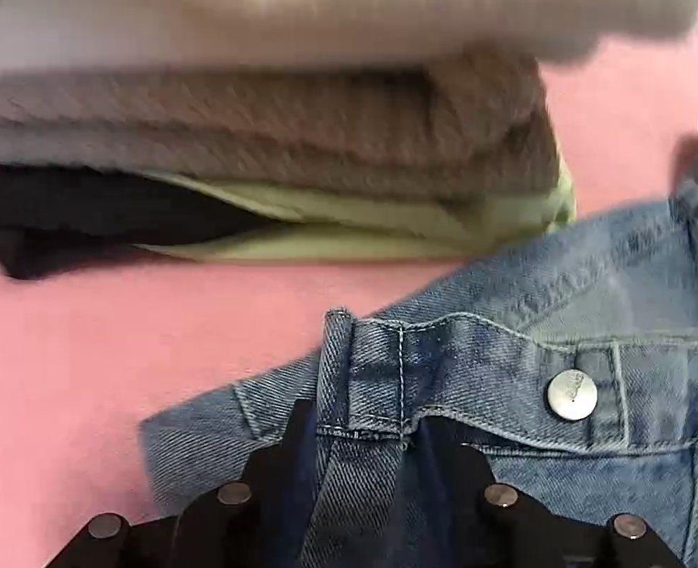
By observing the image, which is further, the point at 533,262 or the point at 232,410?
the point at 533,262

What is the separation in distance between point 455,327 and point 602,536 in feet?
0.240

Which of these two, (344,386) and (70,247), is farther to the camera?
(70,247)

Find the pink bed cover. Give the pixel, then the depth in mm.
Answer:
[11,356], 151 mm

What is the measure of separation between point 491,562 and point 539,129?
145mm

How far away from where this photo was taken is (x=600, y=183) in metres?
0.203

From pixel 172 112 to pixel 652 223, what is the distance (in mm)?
208

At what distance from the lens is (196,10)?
3.86 inches

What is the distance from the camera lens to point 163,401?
147 millimetres

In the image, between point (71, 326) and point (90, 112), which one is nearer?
point (90, 112)

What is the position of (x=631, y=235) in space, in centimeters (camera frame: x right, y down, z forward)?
(12.5, -2.3, 16.2)

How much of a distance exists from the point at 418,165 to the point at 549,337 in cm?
7.5

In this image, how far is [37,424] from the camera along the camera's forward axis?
5.47 inches

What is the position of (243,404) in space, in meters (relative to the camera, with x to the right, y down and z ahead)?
(-0.033, 0.037, 0.128)

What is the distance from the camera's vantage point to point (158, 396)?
148 millimetres

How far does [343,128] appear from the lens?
13.9 centimetres

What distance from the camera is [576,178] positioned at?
0.668 feet

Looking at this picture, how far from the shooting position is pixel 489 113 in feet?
0.433
